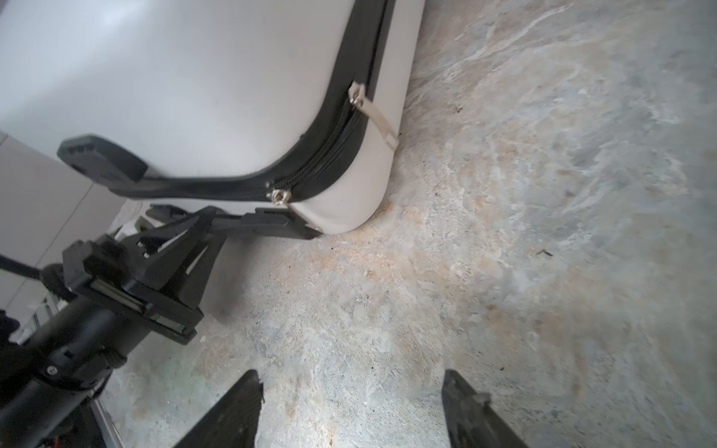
Depth of the handle at <105, 159> from the viewer, in cm? No need to be exact. Number only. 13
Depth of the spot at pixel <576, 425> from the viewer, in cm? No need to be exact. Number only. 14
Depth of the black zipper at <334, 146> from the viewer, in cm? No need to be exact. Number only. 15
Depth of the luggage at <174, 78> from the viewer, in cm? No need to be exact. Number only. 9
